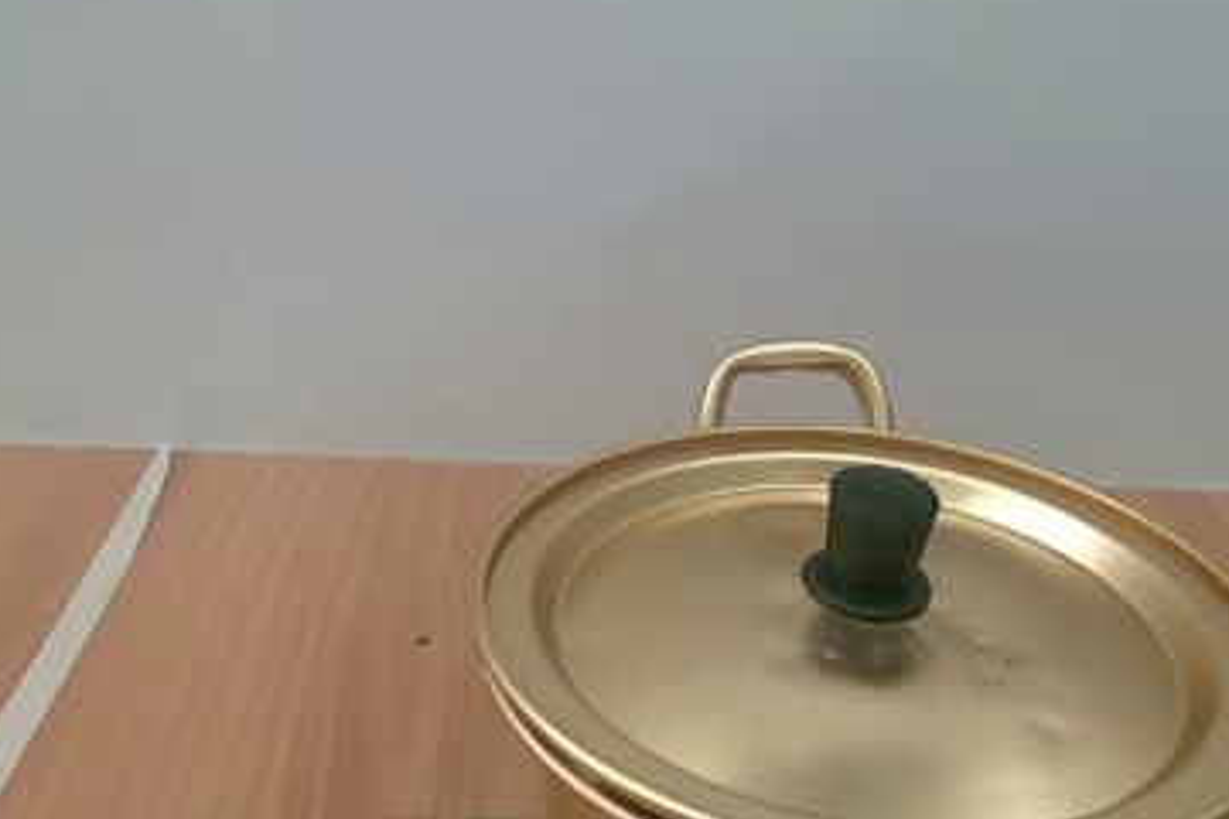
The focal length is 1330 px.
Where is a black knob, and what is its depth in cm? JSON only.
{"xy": [865, 575], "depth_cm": 27.7}
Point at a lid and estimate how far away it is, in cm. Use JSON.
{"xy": [722, 615], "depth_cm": 28.0}
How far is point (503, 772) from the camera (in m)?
0.35
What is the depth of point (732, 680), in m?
0.26
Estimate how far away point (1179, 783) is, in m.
0.24
